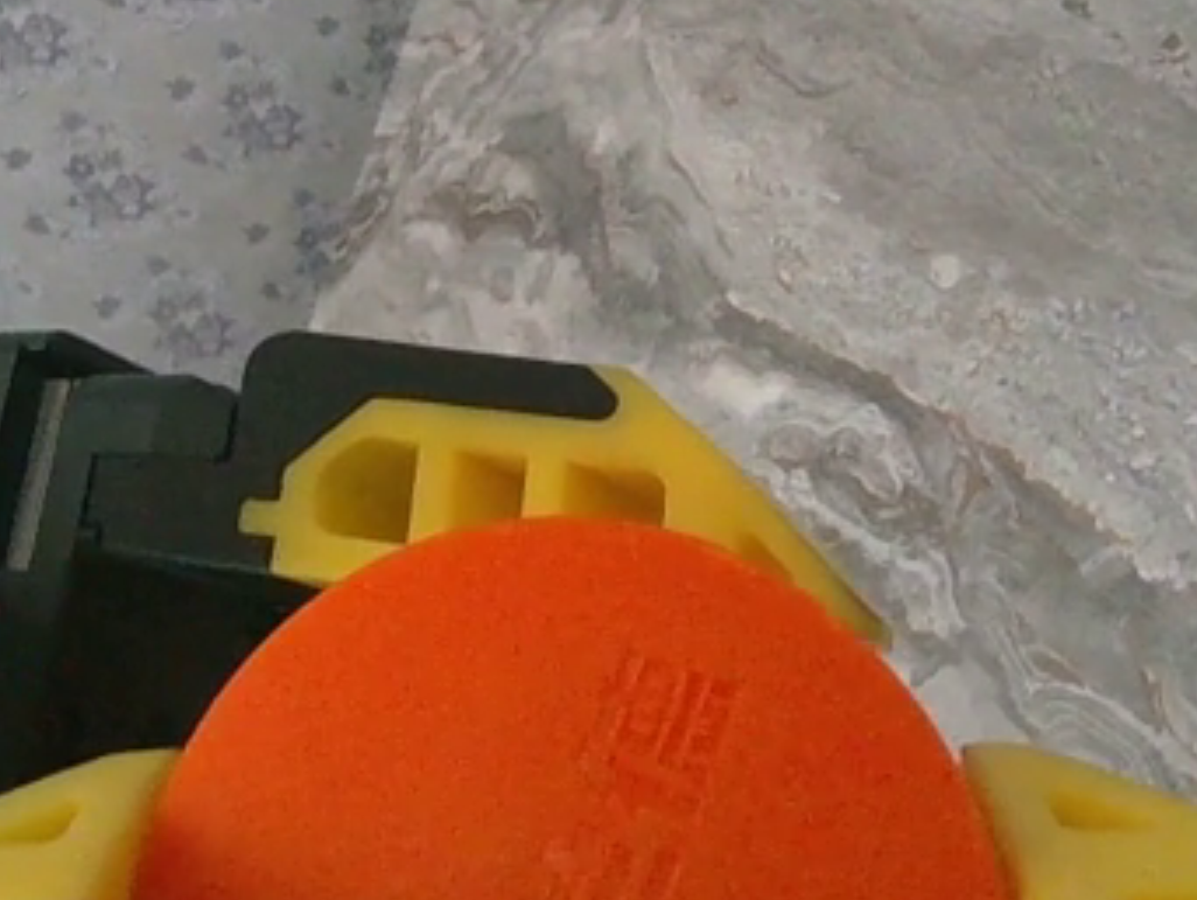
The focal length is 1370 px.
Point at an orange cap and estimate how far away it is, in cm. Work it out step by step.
Pixel: (565, 842)
Endpoints: (148, 833), (985, 833)
Size in pixels = 985 − 148 = 837 px
Real size ≈ 4.6 cm
Depth = focal length × real size ÷ size in pixels = 1370 × 4.6 ÷ 837 = 7.5 cm
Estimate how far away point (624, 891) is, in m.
0.071
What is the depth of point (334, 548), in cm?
13.9
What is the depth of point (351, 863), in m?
0.072
